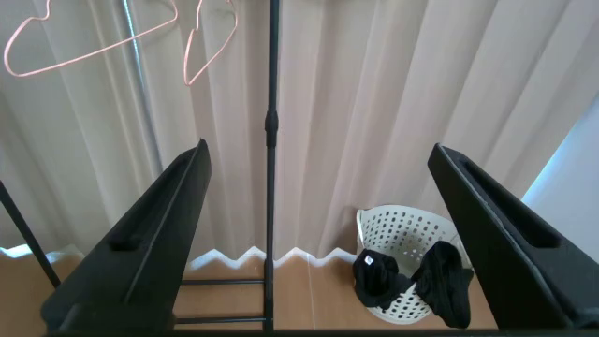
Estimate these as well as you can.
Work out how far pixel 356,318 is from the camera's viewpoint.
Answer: around 1.21 meters
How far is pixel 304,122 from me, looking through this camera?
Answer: around 1.02 meters
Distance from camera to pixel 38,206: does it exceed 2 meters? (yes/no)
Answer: no
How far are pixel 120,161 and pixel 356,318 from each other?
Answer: around 1.07 meters
